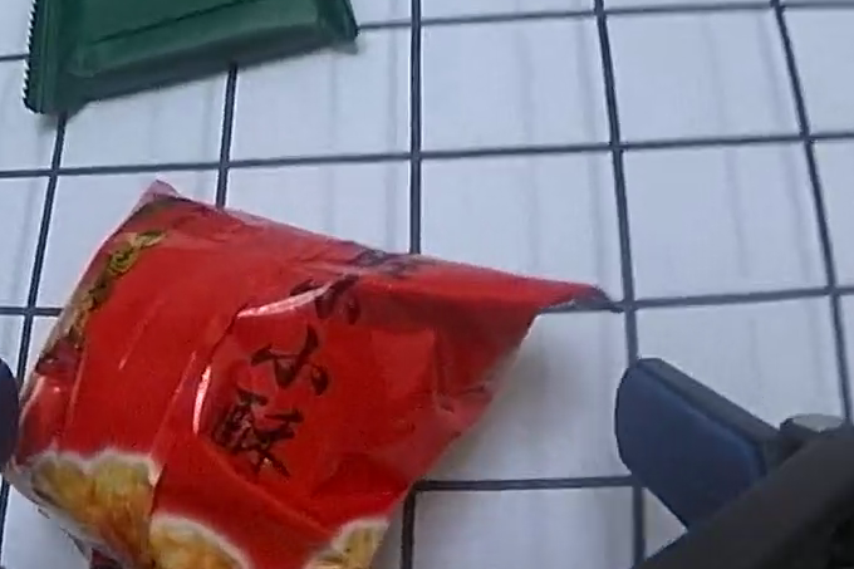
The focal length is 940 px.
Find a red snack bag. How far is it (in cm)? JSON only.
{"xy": [239, 395], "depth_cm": 14.0}
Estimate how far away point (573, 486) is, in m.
0.180
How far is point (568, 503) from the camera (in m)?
0.179
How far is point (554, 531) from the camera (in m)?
0.176
